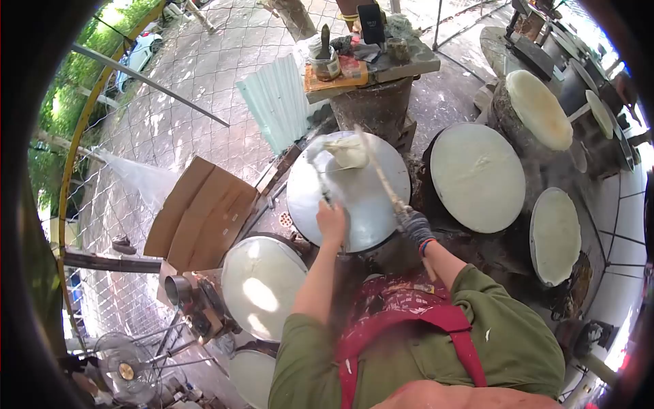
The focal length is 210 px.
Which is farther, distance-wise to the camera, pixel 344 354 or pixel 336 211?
pixel 336 211

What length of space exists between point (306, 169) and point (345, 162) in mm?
133

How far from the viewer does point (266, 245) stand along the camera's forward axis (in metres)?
0.661

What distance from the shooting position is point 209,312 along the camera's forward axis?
71.8cm

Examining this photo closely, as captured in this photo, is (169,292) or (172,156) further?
(172,156)

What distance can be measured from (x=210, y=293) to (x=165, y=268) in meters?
0.691

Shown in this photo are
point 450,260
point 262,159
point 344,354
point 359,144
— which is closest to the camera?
point 344,354

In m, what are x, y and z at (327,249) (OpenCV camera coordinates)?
(-0.033, 0.074, 0.489)

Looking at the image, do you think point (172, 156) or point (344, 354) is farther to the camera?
point (172, 156)

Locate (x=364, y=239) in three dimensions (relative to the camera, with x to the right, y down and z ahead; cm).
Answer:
(6.9, 6.5, 63.1)

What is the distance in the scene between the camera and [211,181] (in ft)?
3.705

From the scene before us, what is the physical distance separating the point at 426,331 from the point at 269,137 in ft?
4.096

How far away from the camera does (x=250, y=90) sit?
2.275 ft

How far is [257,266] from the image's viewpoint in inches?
26.03

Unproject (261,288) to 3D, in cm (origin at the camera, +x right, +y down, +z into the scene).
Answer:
(-27.3, 24.2, 65.0)

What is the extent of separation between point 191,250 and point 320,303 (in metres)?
1.420

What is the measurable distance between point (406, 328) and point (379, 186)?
0.450 m

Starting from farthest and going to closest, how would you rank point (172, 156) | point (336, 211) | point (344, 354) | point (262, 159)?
point (172, 156)
point (262, 159)
point (336, 211)
point (344, 354)

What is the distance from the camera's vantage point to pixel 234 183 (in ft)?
4.167

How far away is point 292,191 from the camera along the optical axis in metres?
0.669

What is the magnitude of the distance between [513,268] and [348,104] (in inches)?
40.91

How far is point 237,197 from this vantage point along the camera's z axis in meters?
1.410

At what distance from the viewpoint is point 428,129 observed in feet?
4.684
